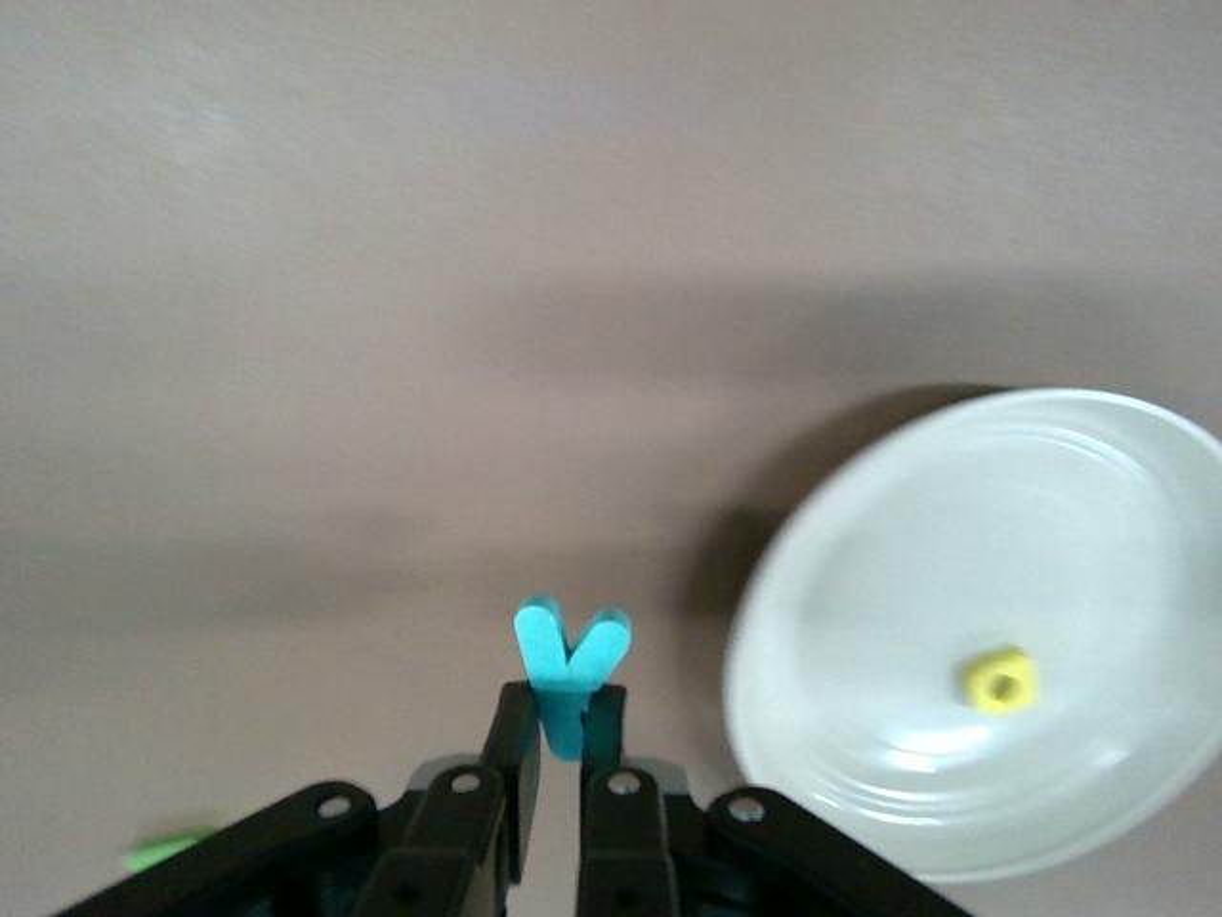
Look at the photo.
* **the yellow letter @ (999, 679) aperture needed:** 3 cm.
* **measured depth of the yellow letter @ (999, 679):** 28 cm.
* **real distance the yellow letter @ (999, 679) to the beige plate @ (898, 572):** 6 cm.
